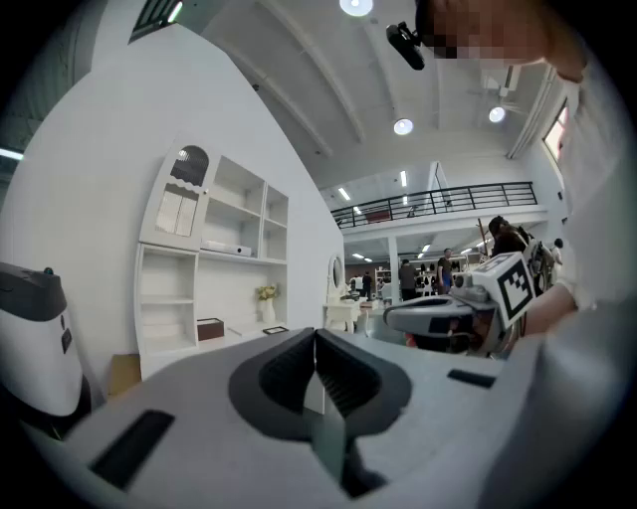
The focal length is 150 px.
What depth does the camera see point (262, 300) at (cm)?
It's roughly 114 cm from the lens.
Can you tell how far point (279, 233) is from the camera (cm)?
Approximately 131 cm.
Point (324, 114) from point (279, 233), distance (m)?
It's about 4.94 m.
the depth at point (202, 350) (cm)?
56 cm from the camera.
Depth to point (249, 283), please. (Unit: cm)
Looks like 116 cm.
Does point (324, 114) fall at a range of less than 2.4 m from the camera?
No
